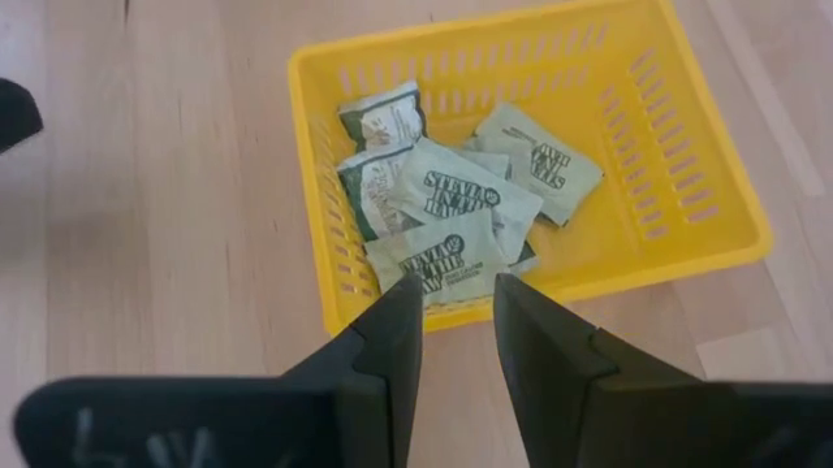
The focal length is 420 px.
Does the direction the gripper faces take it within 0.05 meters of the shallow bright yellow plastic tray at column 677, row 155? No.
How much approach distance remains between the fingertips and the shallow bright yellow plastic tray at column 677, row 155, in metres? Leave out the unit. 0.072
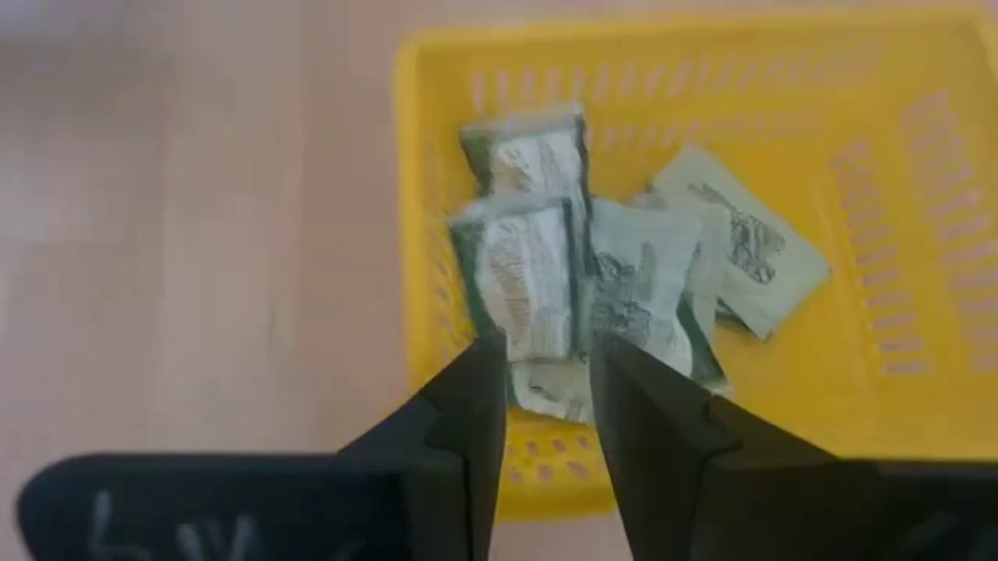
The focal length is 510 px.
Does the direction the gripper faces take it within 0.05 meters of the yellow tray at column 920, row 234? No.
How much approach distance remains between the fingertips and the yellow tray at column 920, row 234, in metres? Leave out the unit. 0.043
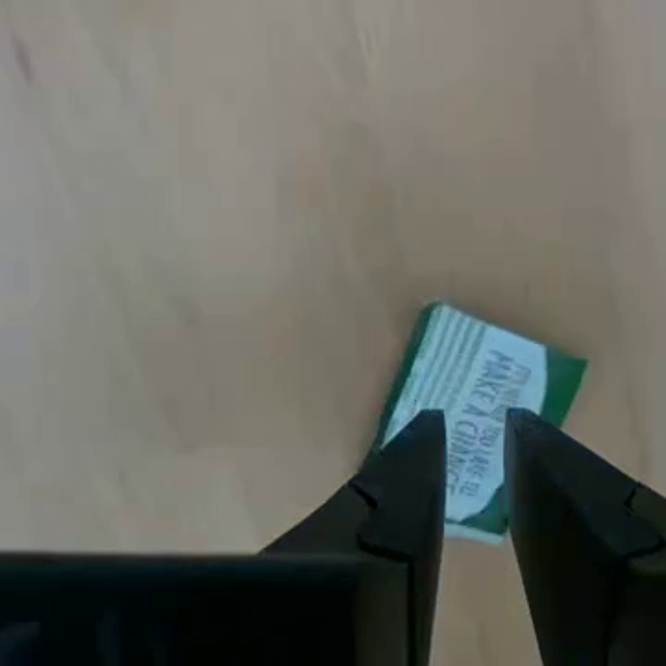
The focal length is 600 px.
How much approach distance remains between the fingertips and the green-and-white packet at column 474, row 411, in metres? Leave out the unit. 0.015
